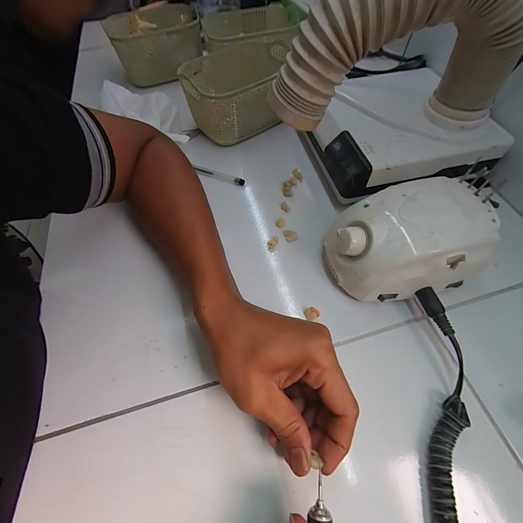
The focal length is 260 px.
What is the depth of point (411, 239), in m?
0.22
